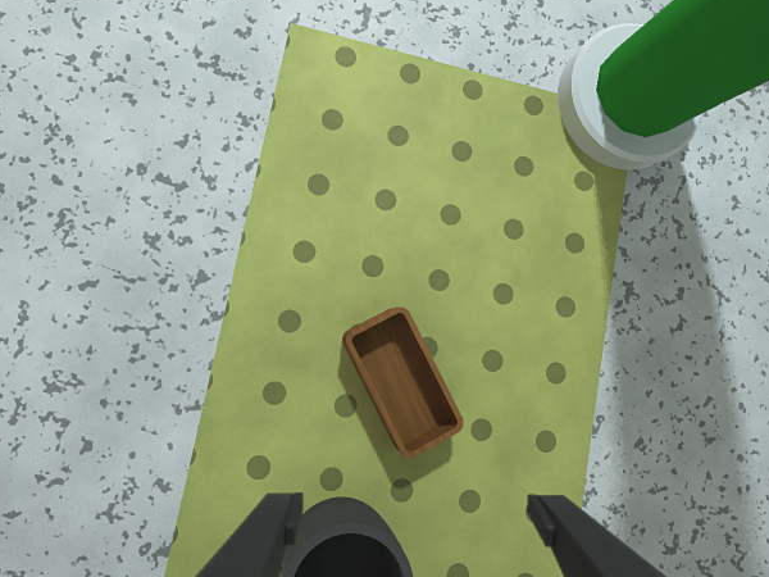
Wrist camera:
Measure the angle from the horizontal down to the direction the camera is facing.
80 deg.
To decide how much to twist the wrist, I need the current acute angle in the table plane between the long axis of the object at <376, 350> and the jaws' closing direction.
62 deg.
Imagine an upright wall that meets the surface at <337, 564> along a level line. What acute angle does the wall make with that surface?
90 deg.
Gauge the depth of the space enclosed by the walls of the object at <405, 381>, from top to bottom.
2.0 cm.
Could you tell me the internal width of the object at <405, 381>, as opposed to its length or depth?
3.2 cm.
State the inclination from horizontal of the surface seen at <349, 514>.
89 deg.
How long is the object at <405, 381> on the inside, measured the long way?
6.9 cm.
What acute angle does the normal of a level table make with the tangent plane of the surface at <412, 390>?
90 deg.
